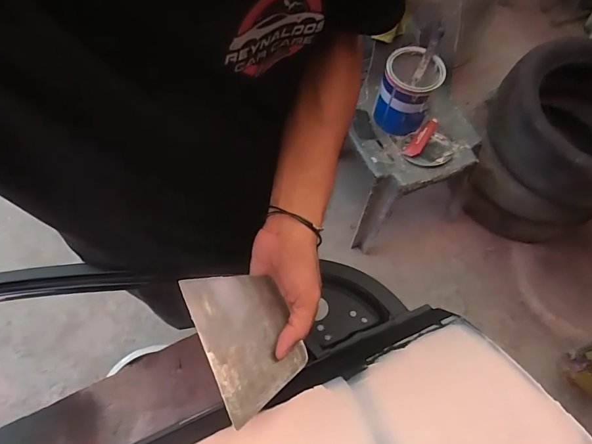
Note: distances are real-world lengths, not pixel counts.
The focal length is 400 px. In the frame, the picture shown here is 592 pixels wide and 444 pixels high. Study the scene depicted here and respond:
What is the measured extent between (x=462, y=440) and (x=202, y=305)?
274 mm

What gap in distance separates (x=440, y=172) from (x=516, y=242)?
1.623 feet

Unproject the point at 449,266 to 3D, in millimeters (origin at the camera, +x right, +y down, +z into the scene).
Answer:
(583, 171, 1504)

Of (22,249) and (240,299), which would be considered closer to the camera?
(240,299)

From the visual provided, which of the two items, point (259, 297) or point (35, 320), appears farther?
point (35, 320)

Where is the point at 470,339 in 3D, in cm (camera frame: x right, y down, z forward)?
(18.7, 12.7, 42.5)

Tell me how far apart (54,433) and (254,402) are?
1.534ft

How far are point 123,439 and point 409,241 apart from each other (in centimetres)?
122.5

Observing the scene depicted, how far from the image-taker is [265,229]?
0.434 metres

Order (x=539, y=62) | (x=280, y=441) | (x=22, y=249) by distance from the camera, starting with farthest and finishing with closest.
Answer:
(x=22, y=249)
(x=539, y=62)
(x=280, y=441)

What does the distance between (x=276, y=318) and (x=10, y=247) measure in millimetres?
1420

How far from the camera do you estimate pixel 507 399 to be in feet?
1.242

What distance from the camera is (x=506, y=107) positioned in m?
1.195

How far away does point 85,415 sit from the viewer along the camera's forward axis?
0.648 metres

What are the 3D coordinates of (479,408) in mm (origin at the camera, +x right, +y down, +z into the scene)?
(176, 179, 377)

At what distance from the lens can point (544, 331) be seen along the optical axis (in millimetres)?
1434

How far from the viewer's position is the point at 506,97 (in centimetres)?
120.9

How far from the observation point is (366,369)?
1.367 ft

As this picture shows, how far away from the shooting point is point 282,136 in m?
0.443

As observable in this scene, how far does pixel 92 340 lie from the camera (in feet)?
4.383

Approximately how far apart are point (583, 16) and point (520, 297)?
5.525ft

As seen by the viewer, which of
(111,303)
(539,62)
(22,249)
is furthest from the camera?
(22,249)

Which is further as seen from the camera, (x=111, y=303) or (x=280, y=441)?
(x=111, y=303)
